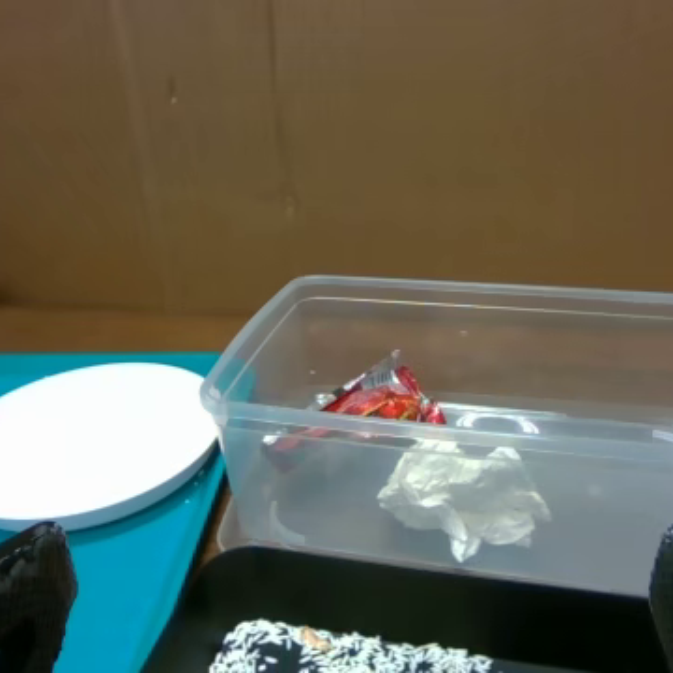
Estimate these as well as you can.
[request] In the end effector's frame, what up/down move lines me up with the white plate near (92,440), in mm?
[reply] 178 down
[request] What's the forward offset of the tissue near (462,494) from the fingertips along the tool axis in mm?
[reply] 166
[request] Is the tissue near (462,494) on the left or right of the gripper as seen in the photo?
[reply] right
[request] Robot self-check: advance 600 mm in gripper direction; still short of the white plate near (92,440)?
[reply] no
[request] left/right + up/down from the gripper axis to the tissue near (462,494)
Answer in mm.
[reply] 49 right / 123 down
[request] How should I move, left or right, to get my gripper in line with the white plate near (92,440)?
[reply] left
